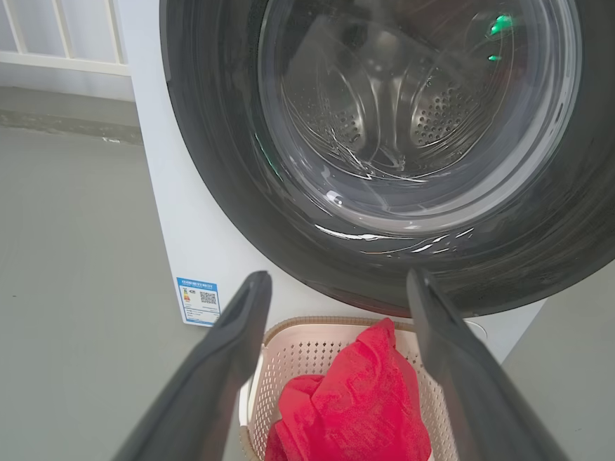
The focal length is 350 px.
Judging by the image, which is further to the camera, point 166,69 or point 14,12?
point 14,12

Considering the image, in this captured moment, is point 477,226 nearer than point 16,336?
Yes

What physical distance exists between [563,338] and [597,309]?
175 millimetres

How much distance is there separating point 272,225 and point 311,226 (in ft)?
0.159

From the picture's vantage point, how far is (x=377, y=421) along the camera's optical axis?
1.316ft

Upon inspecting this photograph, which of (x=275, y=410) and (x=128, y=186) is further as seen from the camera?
(x=128, y=186)

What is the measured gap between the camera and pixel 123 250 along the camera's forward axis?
2.648ft

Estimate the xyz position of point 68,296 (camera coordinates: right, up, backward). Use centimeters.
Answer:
(-46.5, -12.9, -70.3)

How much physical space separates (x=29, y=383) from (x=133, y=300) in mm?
200

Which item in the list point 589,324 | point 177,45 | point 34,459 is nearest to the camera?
point 177,45

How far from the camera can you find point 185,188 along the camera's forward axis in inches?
18.55

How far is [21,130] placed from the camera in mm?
1127

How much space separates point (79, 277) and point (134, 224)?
171 mm

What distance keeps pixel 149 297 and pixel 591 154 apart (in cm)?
74.4

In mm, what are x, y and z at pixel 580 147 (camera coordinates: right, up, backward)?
(277, 85, -318)

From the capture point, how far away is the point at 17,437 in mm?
488

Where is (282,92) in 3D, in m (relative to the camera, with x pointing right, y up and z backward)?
(-0.028, 0.158, -0.394)

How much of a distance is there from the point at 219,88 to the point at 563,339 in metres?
0.799

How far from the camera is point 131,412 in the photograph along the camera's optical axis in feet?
1.722

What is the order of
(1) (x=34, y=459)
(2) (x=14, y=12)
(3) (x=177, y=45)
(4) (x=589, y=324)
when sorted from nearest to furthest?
(3) (x=177, y=45) < (1) (x=34, y=459) < (4) (x=589, y=324) < (2) (x=14, y=12)

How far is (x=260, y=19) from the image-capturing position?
34.9 centimetres

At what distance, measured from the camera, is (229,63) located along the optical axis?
0.364 meters

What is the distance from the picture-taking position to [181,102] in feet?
1.206
